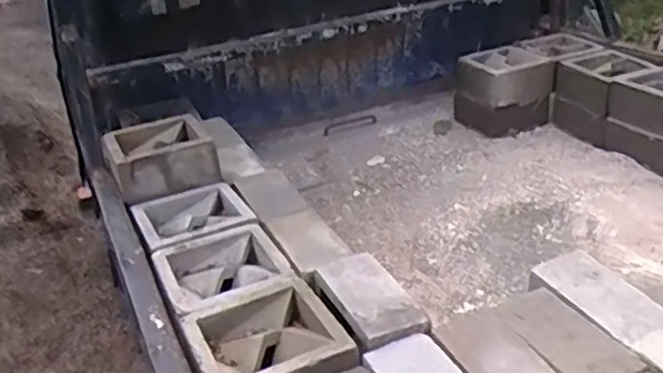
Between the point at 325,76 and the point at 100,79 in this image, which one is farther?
the point at 325,76

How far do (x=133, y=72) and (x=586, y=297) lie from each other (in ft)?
3.865

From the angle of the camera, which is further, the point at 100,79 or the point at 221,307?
the point at 100,79

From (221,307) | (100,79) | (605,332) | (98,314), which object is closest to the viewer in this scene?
(605,332)

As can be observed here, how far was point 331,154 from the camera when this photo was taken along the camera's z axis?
74.74 inches

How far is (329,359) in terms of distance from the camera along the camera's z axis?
89.4cm

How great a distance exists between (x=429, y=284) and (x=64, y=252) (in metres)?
1.881

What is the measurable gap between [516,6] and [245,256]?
1.267 m

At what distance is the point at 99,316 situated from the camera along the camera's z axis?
2.330m

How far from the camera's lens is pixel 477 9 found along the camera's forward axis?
1.977m

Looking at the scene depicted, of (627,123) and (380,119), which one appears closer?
(627,123)

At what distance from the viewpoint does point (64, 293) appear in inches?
98.88

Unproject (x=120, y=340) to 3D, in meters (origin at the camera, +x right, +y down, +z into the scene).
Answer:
(-0.691, 0.505, 2.227)

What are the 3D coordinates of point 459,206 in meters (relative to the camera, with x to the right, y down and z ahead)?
(0.301, 0.048, 1.598)

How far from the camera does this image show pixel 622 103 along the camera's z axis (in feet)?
5.495

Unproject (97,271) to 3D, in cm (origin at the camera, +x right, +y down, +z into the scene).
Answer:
(-89.0, 32.5, 258.6)

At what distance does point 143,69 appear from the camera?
1.683m

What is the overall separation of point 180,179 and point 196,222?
97mm

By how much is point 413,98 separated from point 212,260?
3.881ft

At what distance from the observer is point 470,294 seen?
1316mm

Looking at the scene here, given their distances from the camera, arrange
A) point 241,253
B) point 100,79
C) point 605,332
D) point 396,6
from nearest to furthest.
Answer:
point 605,332
point 241,253
point 100,79
point 396,6

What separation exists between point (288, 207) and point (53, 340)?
1318 millimetres

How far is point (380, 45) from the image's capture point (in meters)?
2.023
